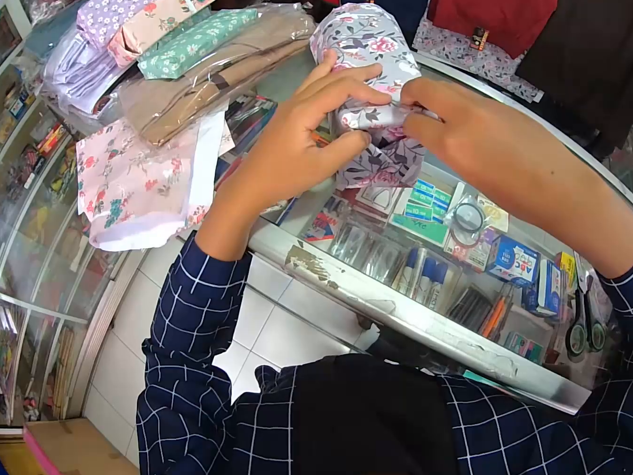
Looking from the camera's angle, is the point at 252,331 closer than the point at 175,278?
No

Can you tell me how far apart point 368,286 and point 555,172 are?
0.172 m

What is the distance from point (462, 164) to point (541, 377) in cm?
23.0

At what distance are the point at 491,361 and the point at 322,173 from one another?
0.218 meters

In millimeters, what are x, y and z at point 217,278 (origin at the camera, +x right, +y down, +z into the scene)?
(-88, 35, 243)

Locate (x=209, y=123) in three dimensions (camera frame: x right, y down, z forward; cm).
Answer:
(-13.4, -14.0, 32.1)

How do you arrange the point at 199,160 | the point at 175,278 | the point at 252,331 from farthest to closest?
the point at 252,331
the point at 199,160
the point at 175,278

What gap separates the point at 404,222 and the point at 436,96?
0.343 metres

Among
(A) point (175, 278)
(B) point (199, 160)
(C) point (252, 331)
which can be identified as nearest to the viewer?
(A) point (175, 278)

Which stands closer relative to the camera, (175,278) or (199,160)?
(175,278)

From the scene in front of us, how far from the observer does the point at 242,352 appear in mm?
1222

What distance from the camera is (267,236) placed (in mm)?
267

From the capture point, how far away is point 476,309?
41.7 centimetres

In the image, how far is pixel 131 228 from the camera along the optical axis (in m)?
0.282

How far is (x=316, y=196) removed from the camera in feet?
0.952

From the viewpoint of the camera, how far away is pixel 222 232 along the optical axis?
22.3cm

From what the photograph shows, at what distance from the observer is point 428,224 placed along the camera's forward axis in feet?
1.543

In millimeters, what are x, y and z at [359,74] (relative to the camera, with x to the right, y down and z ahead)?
(32, -133, 209)

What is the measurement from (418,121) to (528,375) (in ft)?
0.810

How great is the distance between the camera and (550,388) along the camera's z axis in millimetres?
189

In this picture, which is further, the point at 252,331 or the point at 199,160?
the point at 252,331

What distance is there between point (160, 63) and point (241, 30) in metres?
0.132

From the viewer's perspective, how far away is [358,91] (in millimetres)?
189
